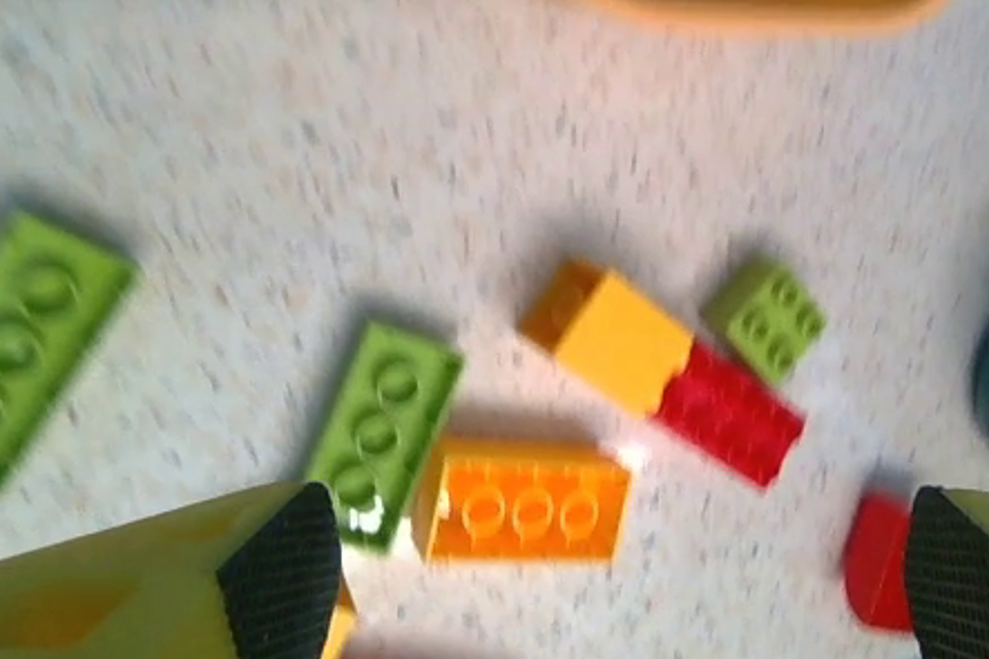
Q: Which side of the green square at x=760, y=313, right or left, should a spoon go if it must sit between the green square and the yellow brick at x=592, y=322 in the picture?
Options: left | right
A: left
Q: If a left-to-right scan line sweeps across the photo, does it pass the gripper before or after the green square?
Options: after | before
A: before
